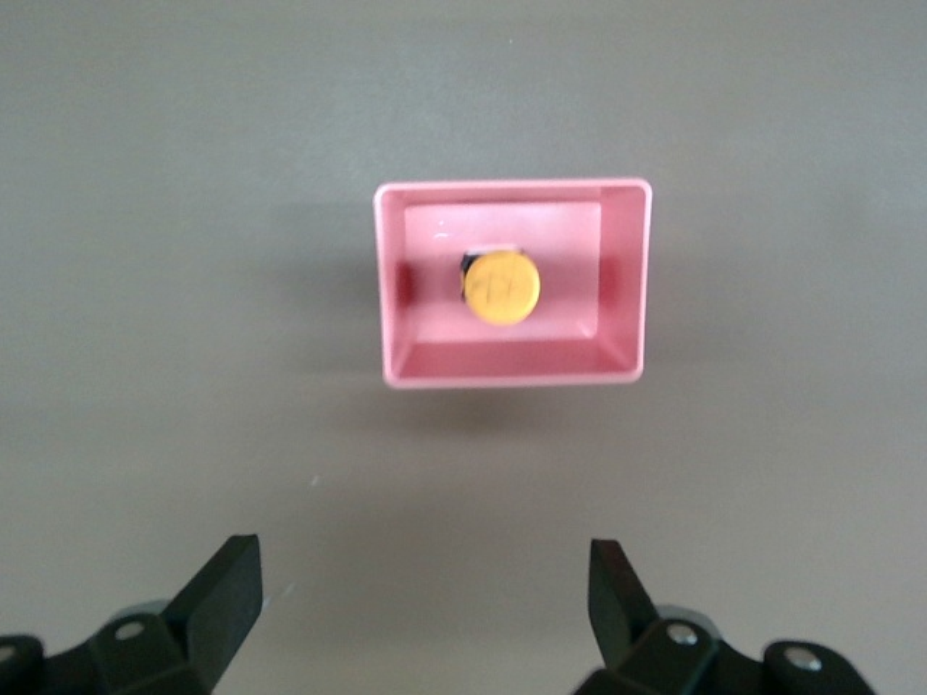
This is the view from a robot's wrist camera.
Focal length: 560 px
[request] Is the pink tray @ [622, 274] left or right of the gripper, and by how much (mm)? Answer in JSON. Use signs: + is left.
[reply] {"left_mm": -104}
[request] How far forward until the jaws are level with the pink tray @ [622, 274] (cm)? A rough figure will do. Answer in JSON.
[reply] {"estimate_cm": 18}
